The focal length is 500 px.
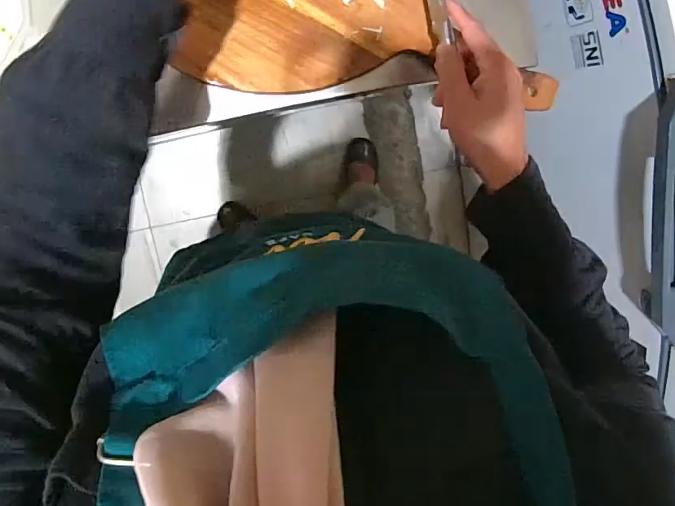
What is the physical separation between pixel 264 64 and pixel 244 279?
0.209 m

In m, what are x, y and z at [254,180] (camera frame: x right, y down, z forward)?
(-0.210, -0.183, 1.254)

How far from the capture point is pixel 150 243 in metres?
1.257

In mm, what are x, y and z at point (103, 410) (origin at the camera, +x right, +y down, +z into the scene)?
(-105, 76, 207)

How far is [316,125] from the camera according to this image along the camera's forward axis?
1.246m

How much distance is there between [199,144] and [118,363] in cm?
106.8

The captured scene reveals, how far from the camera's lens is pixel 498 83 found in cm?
31.6

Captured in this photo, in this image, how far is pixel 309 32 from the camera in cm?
38.9

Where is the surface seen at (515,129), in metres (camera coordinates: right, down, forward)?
(0.125, -0.083, 0.326)

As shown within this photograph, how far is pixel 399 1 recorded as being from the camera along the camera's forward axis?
1.298 feet

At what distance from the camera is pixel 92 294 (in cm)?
28.3

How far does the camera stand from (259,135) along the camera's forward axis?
123.0 centimetres

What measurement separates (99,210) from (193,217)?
1.016 meters

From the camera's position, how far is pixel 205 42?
377 millimetres

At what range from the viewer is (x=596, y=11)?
0.590 meters
